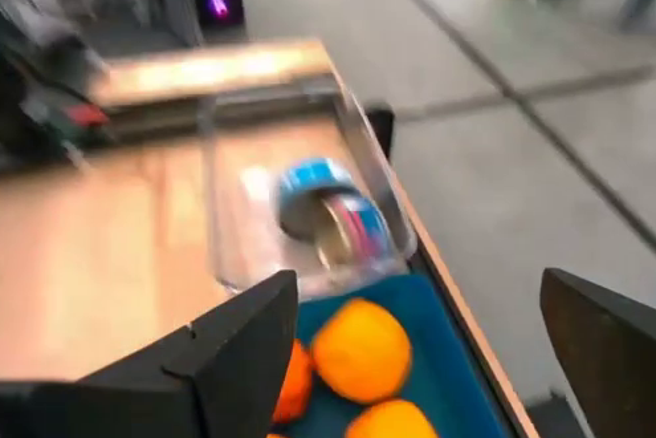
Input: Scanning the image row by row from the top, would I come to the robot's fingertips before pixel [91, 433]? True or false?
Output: true
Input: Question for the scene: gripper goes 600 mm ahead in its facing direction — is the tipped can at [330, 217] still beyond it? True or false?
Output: false
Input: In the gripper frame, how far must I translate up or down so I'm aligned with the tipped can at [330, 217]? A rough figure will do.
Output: 81 mm down
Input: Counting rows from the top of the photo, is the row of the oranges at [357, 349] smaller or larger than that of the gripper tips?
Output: larger
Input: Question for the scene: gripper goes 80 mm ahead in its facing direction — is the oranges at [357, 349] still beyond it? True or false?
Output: true
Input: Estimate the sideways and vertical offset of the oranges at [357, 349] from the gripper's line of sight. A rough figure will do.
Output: 30 mm to the left; 147 mm down
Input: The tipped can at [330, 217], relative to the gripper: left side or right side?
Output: left
